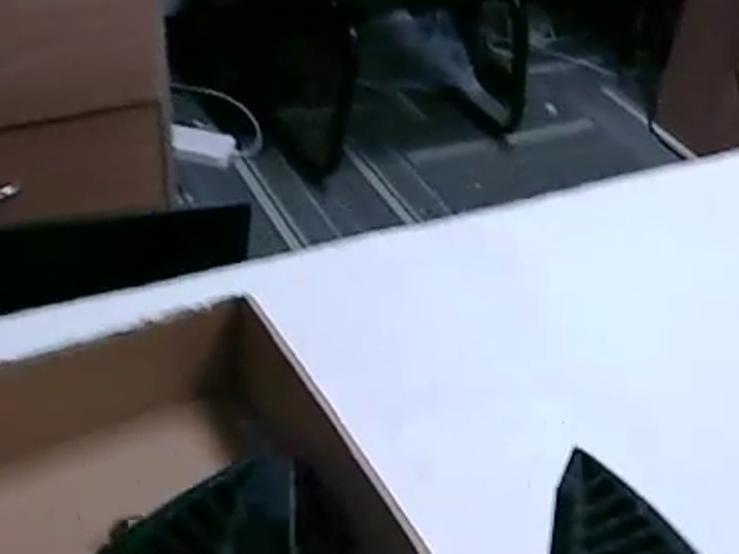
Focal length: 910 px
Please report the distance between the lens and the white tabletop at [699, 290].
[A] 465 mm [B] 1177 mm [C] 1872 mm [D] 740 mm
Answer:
A
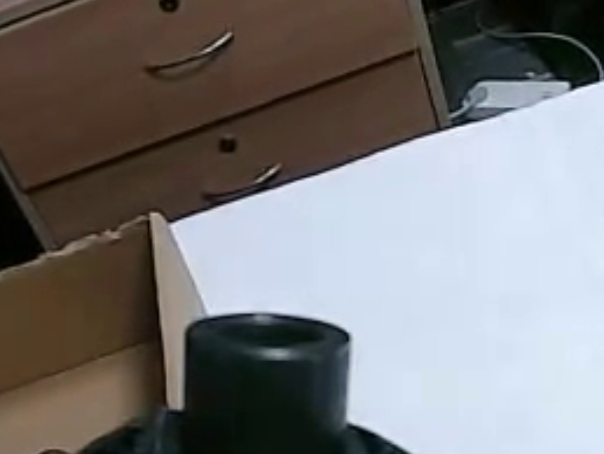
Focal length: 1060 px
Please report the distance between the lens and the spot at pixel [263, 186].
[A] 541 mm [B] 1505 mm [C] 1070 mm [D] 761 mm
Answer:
C
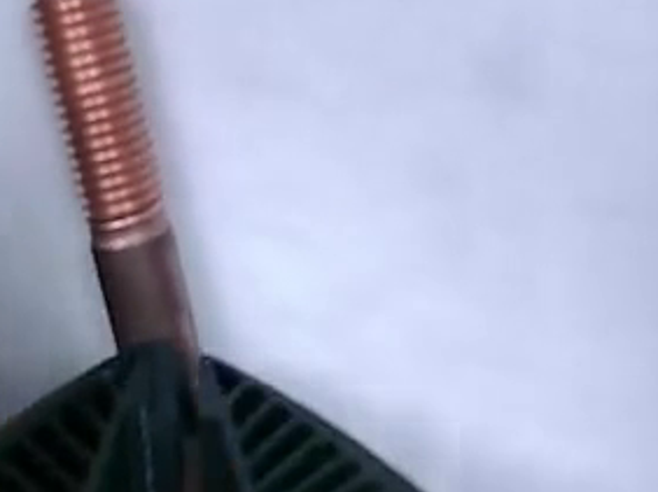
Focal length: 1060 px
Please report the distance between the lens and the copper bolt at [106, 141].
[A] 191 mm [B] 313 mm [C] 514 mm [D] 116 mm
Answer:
D
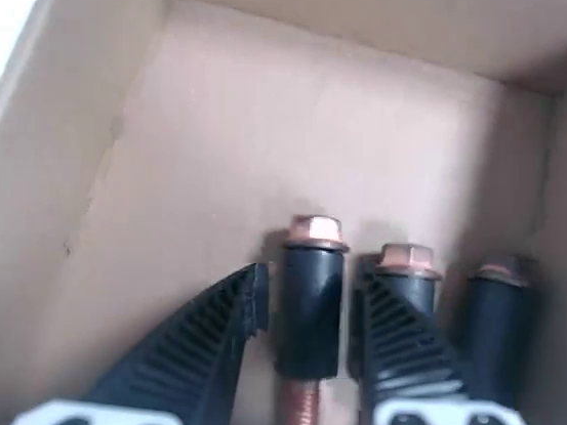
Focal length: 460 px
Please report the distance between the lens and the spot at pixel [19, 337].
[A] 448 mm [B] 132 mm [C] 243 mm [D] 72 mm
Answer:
B
